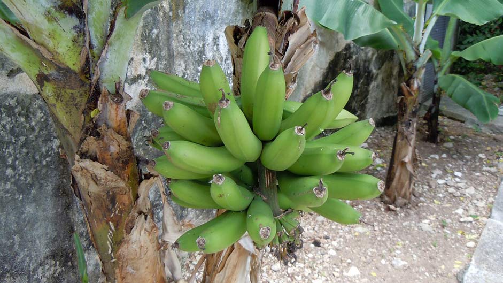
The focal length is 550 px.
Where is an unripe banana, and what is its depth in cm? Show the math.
Position in the image: (253, 68)
Endpoints: (246, 117), (260, 26)
Apparent size = √((260 - 246)² + (117 - 26)²) = 92 px
True size ≈ 17.8 cm
Depth = focal length × true size / apparent size = 550 × 17.8 / 92 = 106.4 cm
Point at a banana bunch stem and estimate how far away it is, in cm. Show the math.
Position in the image: (268, 187)
Endpoints: (259, 160), (277, 215)
Apparent size = √((277 - 259)² + (215 - 160)²) = 58 px
True size ≈ 11.1 cm
Depth = focal length × true size / apparent size = 550 × 11.1 / 58 = 105.3 cm
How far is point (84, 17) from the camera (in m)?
1.020
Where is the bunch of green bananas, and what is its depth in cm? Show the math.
Position in the image: (251, 140)
Endpoints: (140, 97), (381, 183)
Apparent size = √((381 - 140)² + (183 - 97)²) = 256 px
True size ≈ 48.2 cm
Depth = focal length × true size / apparent size = 550 × 48.2 / 256 = 103.6 cm
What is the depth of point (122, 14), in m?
1.042
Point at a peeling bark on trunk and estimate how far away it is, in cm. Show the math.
Position in the image: (403, 147)
Endpoints: (396, 205), (413, 77)
Apparent size = √((413 - 396)² + (205 - 77)²) = 129 px
True size ≈ 59.5 cm
Depth = focal length × true size / apparent size = 550 × 59.5 / 129 = 253.7 cm
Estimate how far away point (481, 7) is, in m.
2.145
